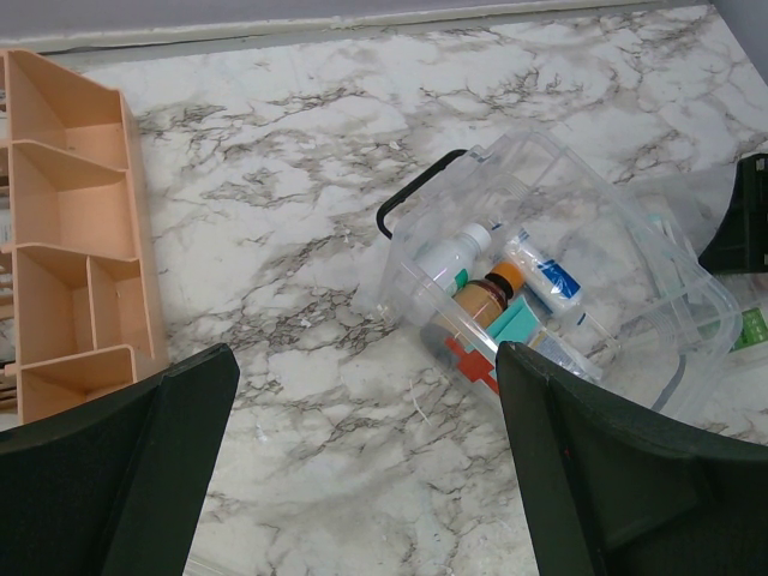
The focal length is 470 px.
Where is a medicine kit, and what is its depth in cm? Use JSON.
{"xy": [615, 300], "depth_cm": 45.3}
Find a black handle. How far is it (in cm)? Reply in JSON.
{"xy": [379, 222], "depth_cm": 35.3}
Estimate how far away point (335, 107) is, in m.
0.48
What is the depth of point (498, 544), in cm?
36.3
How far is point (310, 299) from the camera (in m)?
0.41
